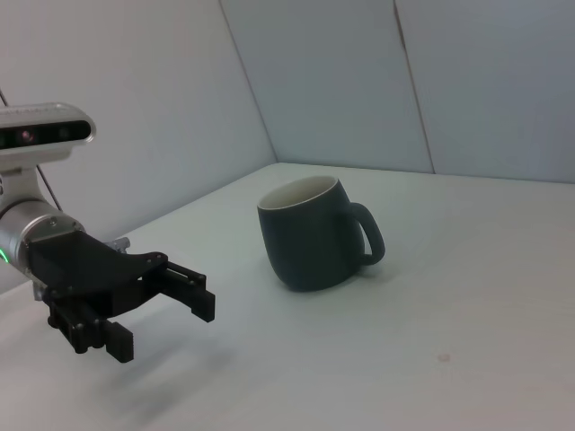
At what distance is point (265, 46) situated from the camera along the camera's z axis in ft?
2.883

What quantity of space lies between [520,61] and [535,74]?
0.74 inches

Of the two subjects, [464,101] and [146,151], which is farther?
[146,151]

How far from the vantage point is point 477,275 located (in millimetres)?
453

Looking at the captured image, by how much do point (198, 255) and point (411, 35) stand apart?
14.61 inches

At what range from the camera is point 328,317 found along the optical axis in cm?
46.3

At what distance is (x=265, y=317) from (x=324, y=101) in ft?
1.402

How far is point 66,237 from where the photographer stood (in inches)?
16.90

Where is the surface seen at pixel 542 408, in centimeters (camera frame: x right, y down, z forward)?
(13.9, 10.7, 30.7)

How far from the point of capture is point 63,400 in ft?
1.552

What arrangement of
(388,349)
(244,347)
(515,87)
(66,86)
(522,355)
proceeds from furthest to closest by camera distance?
1. (66,86)
2. (515,87)
3. (244,347)
4. (388,349)
5. (522,355)

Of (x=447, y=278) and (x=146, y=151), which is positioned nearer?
(x=447, y=278)

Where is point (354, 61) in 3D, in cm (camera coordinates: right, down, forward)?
(8.2, -20.8, 73.0)

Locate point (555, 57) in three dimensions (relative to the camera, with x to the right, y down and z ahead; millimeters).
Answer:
(241, -146, 506)

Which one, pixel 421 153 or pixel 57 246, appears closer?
pixel 57 246

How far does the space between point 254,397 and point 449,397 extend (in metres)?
0.139

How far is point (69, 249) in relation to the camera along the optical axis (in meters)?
0.412

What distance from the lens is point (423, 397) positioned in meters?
0.343

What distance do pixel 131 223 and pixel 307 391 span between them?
59.8cm

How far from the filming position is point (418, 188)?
0.678 meters

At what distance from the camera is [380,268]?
513mm

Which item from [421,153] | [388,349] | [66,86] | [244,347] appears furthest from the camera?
[66,86]

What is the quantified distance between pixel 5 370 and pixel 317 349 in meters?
0.347
